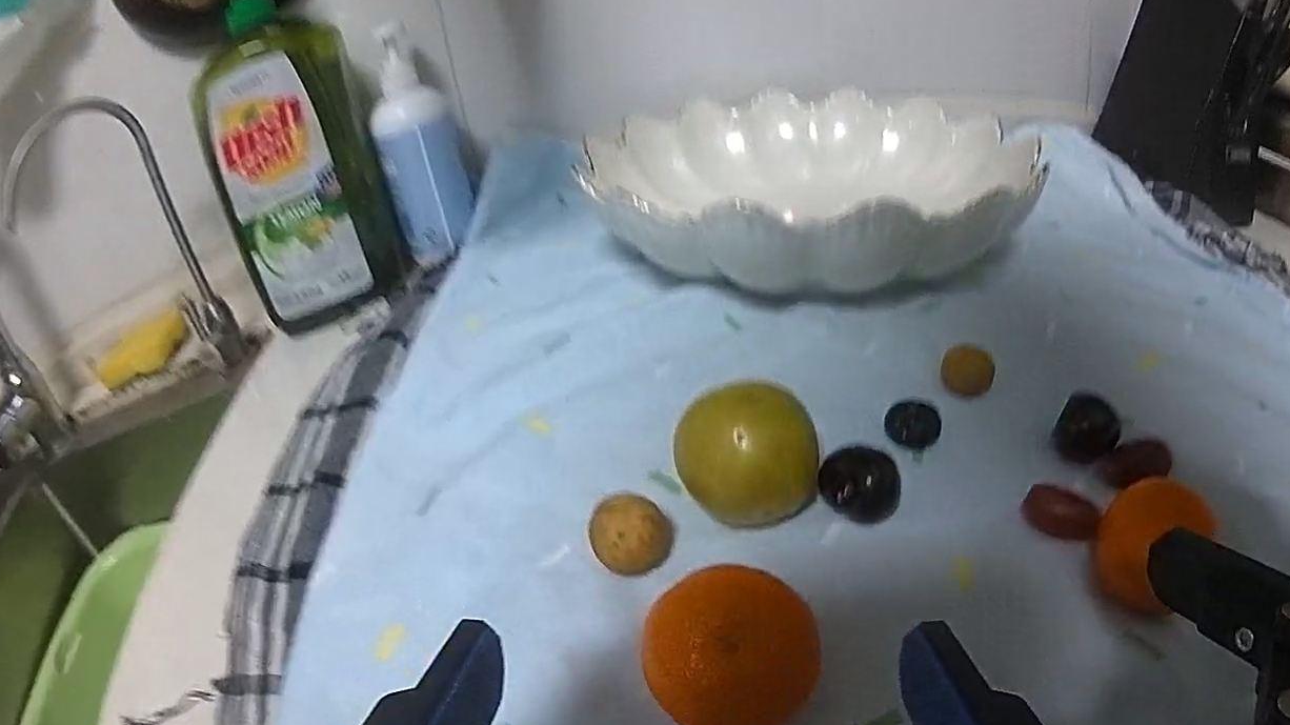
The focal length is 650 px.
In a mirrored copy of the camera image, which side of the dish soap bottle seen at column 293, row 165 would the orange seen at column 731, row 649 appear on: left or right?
left
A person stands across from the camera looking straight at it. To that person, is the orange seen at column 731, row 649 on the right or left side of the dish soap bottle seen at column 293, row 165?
left
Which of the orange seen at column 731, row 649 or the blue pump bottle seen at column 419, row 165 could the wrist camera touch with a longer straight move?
the blue pump bottle
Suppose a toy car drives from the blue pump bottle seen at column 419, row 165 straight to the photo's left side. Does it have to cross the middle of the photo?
no
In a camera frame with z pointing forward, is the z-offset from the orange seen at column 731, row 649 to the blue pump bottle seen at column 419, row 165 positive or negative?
positive
